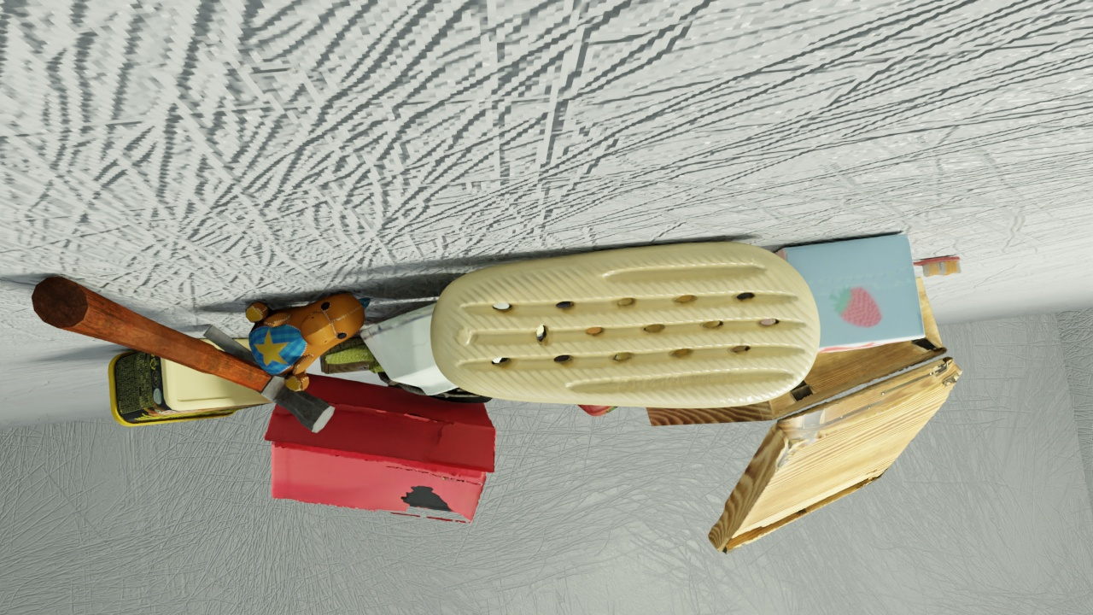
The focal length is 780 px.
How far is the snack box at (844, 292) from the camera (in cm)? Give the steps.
Opposite edges: (779, 256), (907, 235)
Physical size across the view ~ 10.0 cm
Apparent size = sqrt((907 - 779)**2 + (256 - 235)**2) = 130 px
Depth = focal length * physical size / apparent size = 780 * 10.0 / 130 = 60.0 cm
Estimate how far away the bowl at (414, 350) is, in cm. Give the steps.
Opposite edges: (409, 311), (432, 395)
Physical size across the view ~ 6.4 cm
Apparent size = sqrt((432 - 409)**2 + (395 - 311)**2) = 87 px
Depth = focal length * physical size / apparent size = 780 * 6.4 / 87 = 57.4 cm
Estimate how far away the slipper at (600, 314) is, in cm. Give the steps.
Opposite edges: (431, 324), (819, 324)
Physical size across the view ~ 26.2 cm
Apparent size = 819 - 431 = 388 px
Depth = focal length * physical size / apparent size = 780 * 26.2 / 388 = 52.7 cm
